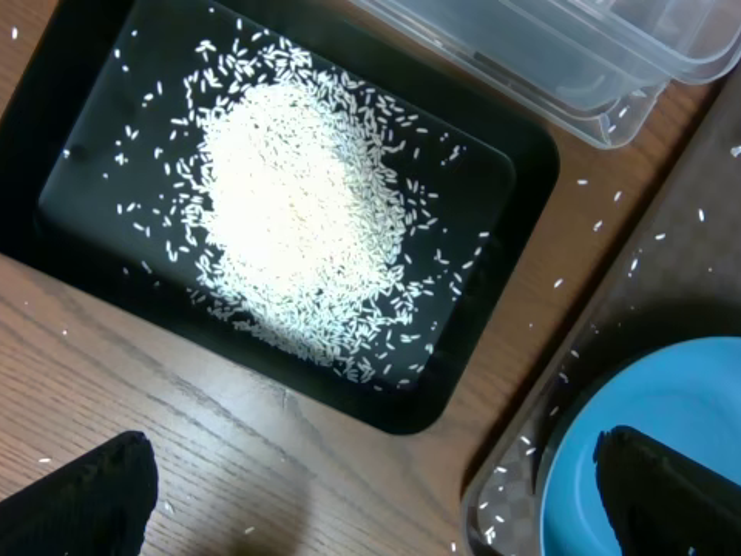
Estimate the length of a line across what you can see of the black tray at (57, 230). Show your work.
Actual span ≈ 27.8 cm
Edge pixels: (28, 66), (502, 288)
Span in the image = √((502 − 28)² + (288 − 66)²) = 523 px
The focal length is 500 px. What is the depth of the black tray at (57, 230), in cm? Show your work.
Distance = focal length × actual span / span in the image = 500 × 27.8 / 523 = 26.6 cm
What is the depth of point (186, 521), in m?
0.30
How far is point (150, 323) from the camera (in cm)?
28.0
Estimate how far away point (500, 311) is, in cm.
31.3
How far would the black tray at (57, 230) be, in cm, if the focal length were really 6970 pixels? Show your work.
Distance = focal length × actual span / span in the image = 6970 × 27.8 / 523 = 370.5 cm
